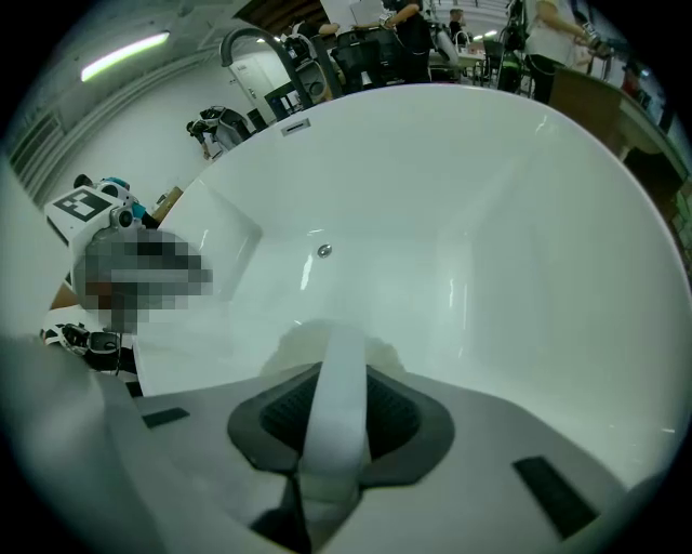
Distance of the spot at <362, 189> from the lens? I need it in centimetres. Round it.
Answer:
Around 49 centimetres
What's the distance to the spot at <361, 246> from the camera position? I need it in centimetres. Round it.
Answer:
Around 63 centimetres
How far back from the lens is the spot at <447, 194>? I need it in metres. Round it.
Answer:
Around 0.40 metres
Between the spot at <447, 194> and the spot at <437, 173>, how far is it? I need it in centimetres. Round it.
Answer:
Around 7 centimetres
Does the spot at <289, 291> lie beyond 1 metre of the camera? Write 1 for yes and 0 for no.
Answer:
0
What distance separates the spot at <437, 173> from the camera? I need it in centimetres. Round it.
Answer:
Around 36 centimetres
